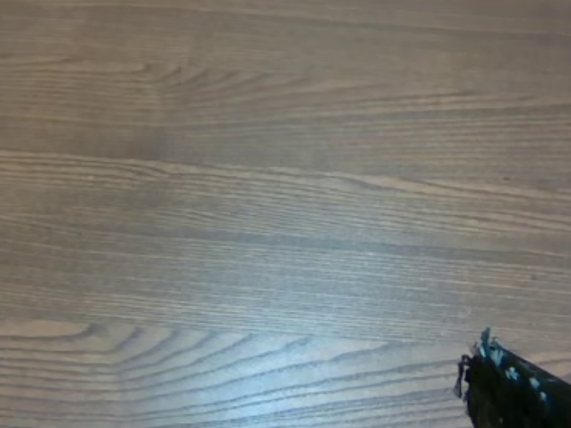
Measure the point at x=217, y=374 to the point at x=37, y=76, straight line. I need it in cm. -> 35.4 centimeters
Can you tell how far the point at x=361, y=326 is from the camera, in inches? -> Maybe 17.5 inches.
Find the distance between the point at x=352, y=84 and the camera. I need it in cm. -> Approximately 55.8 centimeters.
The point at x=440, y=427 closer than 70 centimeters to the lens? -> Yes.
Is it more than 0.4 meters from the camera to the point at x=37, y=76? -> Yes.
